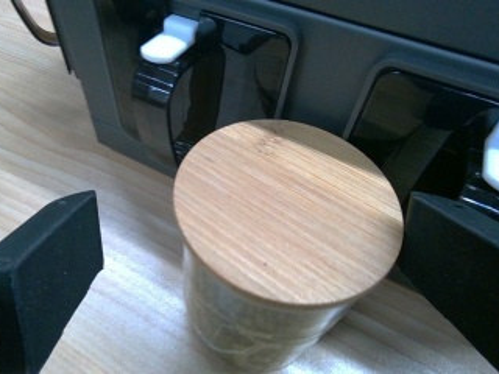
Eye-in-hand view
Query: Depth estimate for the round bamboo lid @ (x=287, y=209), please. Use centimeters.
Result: approx. 9.7 centimeters
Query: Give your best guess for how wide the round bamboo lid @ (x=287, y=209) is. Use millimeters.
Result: approx. 62 millimeters
